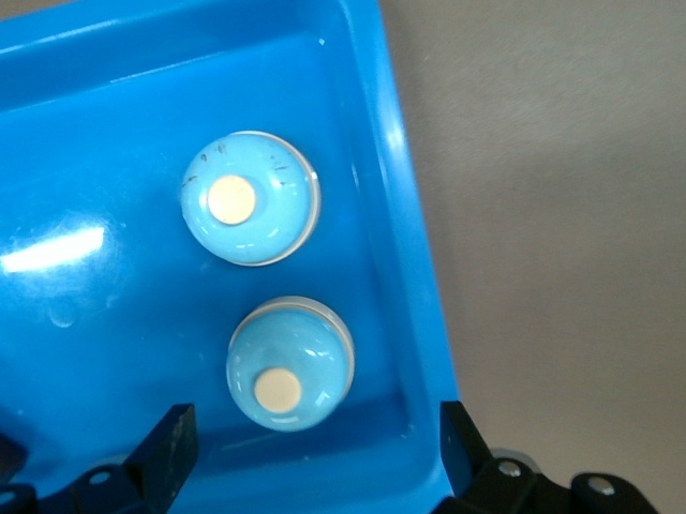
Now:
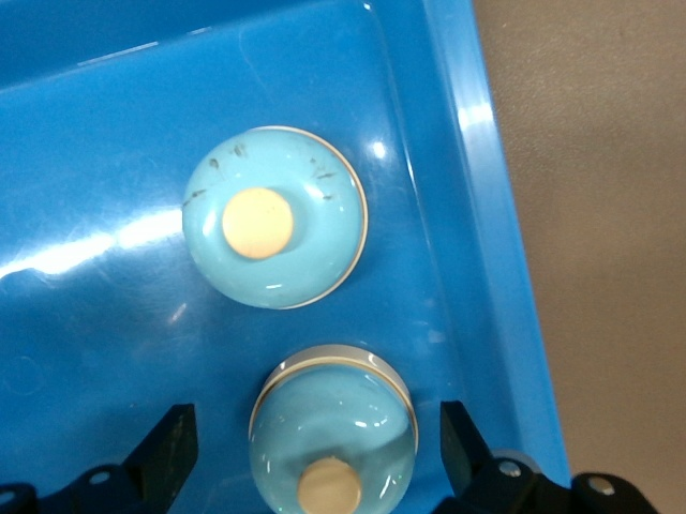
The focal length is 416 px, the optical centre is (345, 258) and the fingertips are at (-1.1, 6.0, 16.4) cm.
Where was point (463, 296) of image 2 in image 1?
[387, 263]
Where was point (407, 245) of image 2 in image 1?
[351, 225]
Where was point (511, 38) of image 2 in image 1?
[432, 67]
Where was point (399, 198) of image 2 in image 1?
[346, 189]
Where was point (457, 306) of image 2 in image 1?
[385, 272]
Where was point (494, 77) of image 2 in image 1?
[417, 97]
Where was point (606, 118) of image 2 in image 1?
[502, 130]
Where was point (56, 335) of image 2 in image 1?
[89, 283]
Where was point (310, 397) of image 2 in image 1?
[271, 328]
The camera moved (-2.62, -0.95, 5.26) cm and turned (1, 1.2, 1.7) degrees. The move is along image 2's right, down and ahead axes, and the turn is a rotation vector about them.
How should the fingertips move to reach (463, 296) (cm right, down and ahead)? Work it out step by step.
Same point in image 1: (387, 263)
Lens distortion: small
Corrected for the turn = (387, 263) rotated by (-1, -1.2, -1.7) degrees = (378, 269)
Disparity in x = 378 - 463 = -85 px
Pixels from centre = 378 - 345 = 33 px
Depth = (focal length · move right - pixels from centre · move ahead) / disparity = (416 · (-2.62) - 33 · 5.26) / (-85) = (-1089.92 - 173.58) / (-85) = -1263.5 / (-85) = 14.9 cm
Right of the camera = (x - centre x) · depth / focal length = (463 - 345) · 14.9 / 416 = 4.2 cm
Down from the camera = (y - centre y) · depth / focal length = (296 - 258) · 14.9 / 416 = 1.4 cm
Offset = (right, down, depth) - fingertips = (4.2, 1.4, 14.9) - (-1.1, 6.0, 16.4) = (5.3, -4.6, -1.5) cm
Would closing now pinch that exact spot? no
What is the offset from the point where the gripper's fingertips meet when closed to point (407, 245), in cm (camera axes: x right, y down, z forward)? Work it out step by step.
Same point in image 1: (351, 225)
Lens distortion: small
Corrected for the turn = (351, 225) rotated by (-1, -1.2, -1.7) degrees = (341, 232)
Disparity in x = 341 - 407 = -66 px
Pixels from centre = 341 - 345 = -4 px
Depth = (focal length · move right - pixels from centre · move ahead) / disparity = (416 · (-2.62) - (-4) · 5.26) / (-66) = (-1089.92 - (-21.04)) / (-66) = -1068.88 / (-66) = 16.2 cm
Right of the camera = (x - centre x) · depth / focal length = (407 - 345) · 16.2 / 416 = 2.4 cm
Down from the camera = (y - centre y) · depth / focal length = (245 - 258) · 16.2 / 416 = -0.5 cm
Offset = (right, down, depth) - fingertips = (2.4, -0.5, 16.2) - (-1.1, 6.0, 16.4) = (3.5, -6.5, -0.2) cm
Would closing now pinch that exact spot? no
